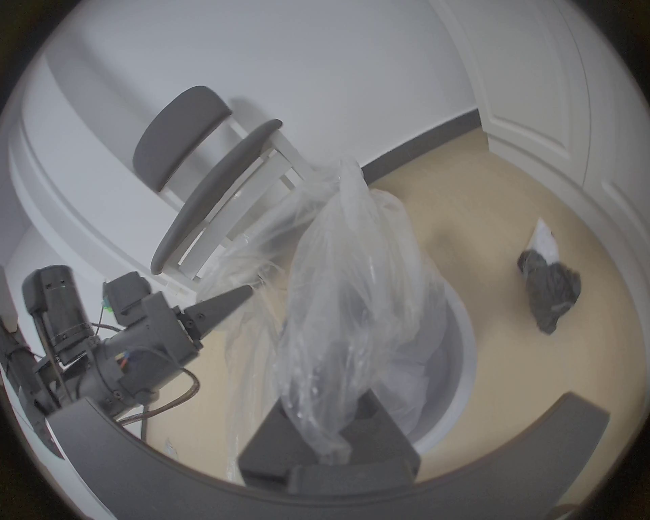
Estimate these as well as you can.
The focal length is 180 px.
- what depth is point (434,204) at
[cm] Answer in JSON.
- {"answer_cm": 48.6}
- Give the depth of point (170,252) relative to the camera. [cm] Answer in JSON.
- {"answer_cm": 25.7}
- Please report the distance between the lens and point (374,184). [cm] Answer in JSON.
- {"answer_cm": 75.1}
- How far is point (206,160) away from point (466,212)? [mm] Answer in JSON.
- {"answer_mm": 1020}
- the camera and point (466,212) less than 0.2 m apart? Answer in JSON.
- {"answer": false}
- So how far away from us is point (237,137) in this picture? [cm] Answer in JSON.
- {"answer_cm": 57.6}
